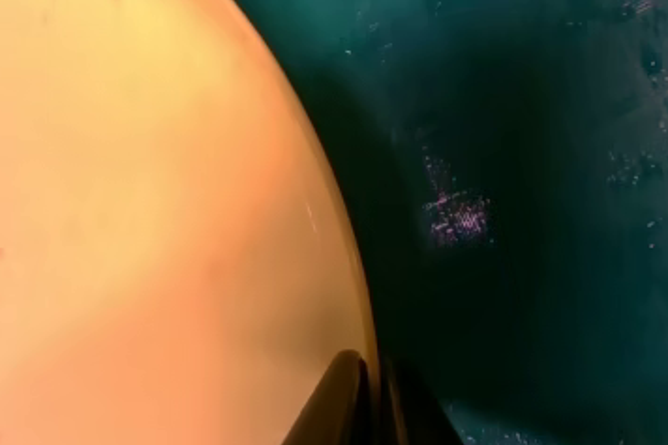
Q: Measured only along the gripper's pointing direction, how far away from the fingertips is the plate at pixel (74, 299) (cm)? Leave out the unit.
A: 1.9
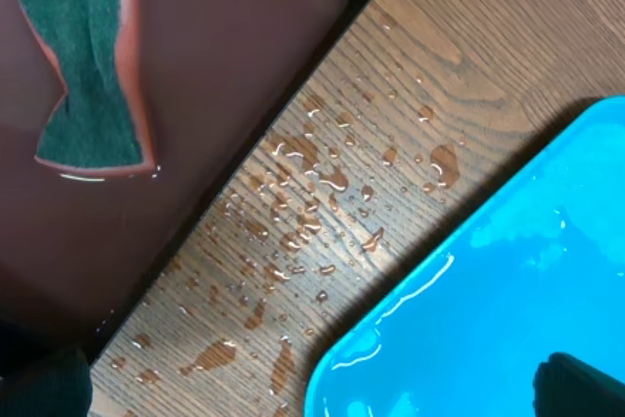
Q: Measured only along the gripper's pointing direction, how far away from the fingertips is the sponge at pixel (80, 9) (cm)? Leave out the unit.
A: 15.8
